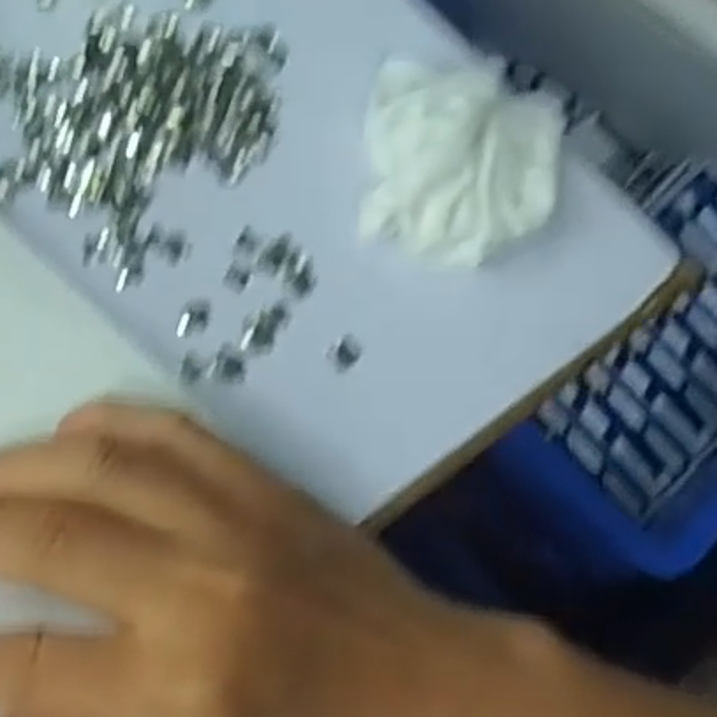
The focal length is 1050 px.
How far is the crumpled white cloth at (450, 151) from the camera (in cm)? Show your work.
Edge pixels: (468, 61), (468, 267)
True size ≈ 6.8 cm
Size in the image = 267 − 61 = 206 px
Depth = focal length × true size / size in the image = 1050 × 6.8 / 206 = 34.7 cm
